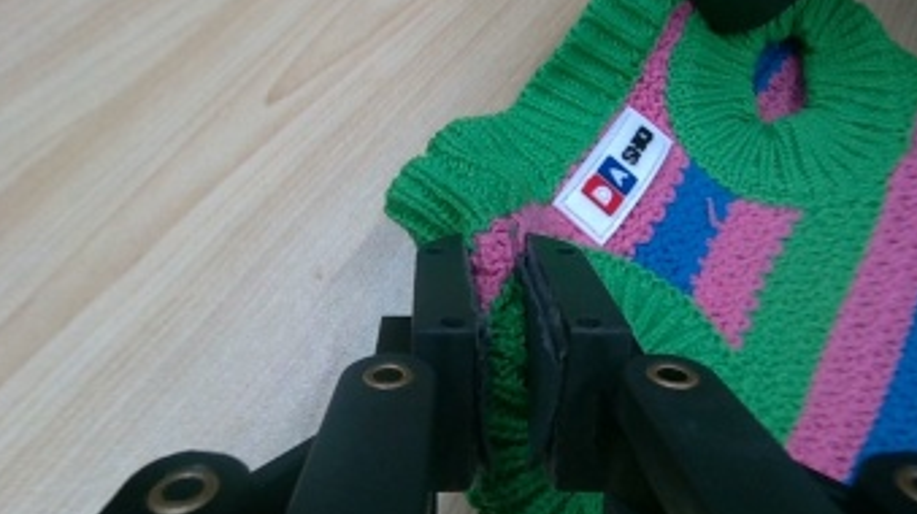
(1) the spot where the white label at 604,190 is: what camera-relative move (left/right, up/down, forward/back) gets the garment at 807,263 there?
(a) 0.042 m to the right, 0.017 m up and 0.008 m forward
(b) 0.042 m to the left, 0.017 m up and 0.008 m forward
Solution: b
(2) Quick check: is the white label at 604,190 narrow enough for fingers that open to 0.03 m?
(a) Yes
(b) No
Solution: a
